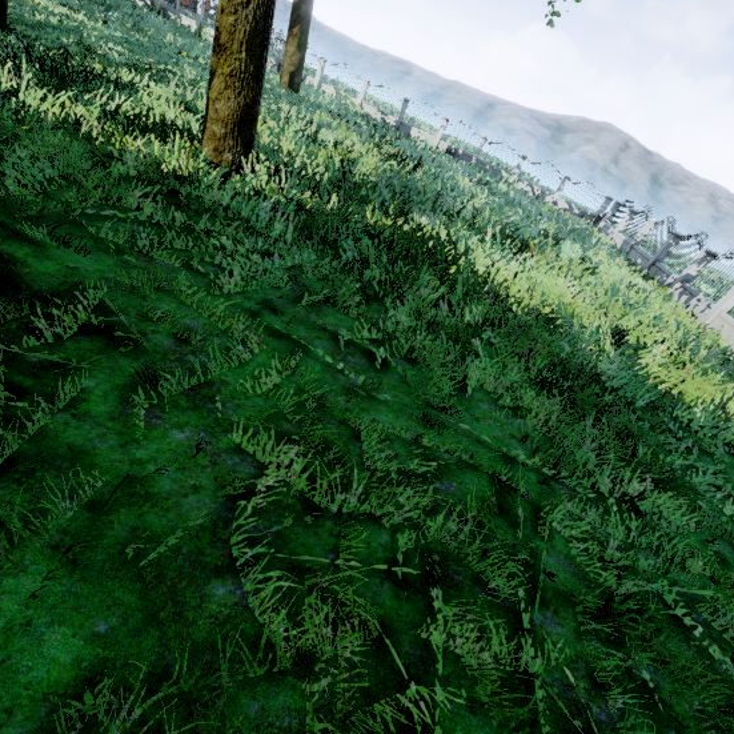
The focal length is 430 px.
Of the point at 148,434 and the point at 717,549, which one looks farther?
the point at 717,549

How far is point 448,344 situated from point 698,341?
10.1 metres

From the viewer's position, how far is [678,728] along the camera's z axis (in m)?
2.96

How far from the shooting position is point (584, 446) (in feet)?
17.2

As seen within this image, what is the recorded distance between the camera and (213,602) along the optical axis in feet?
7.74

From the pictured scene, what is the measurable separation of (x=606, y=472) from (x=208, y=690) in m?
4.68

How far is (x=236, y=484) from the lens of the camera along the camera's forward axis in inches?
118

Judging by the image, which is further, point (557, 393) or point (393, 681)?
point (557, 393)

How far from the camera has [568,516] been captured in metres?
4.29

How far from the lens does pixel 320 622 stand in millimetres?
2517

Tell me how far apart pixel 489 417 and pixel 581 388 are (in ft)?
8.67

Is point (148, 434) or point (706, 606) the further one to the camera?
point (706, 606)

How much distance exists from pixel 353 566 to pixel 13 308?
340cm

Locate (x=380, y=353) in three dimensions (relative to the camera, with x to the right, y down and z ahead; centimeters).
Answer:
(15, -16, 519)

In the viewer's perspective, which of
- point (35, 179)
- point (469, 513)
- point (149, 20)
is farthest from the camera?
point (149, 20)

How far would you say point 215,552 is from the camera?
8.48 feet

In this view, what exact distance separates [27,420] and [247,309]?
2.54m

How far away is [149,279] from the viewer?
444cm

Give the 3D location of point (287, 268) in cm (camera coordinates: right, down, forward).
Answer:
(-118, -144, 621)

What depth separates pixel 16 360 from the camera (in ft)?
10.1

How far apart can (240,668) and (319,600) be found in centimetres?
51

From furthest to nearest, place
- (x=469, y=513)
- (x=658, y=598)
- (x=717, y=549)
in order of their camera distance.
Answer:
(x=717, y=549), (x=658, y=598), (x=469, y=513)

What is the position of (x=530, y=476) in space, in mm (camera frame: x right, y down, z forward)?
(1717, 1156, 4563)
